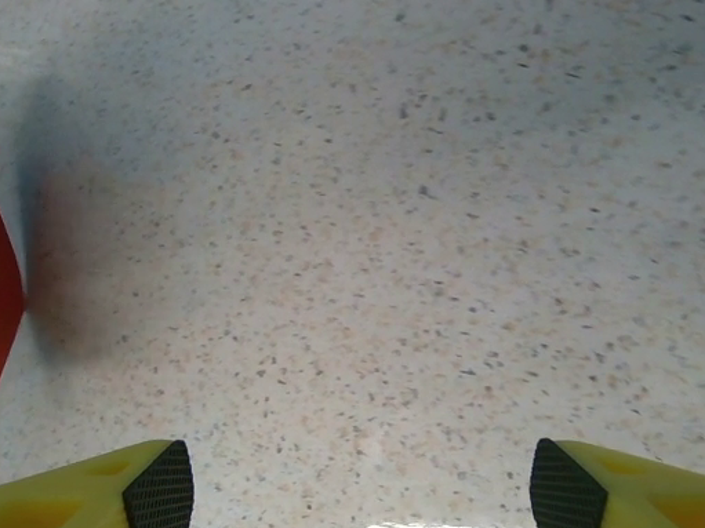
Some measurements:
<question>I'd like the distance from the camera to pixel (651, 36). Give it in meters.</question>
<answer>0.163 meters</answer>
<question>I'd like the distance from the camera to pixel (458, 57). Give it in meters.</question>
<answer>0.195 meters</answer>
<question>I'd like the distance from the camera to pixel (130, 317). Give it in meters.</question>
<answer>0.291 meters</answer>
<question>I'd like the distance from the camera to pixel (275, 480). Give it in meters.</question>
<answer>0.241 meters</answer>
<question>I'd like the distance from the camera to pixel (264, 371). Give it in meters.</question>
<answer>0.243 meters</answer>
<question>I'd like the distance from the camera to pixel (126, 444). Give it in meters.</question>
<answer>0.295 meters</answer>
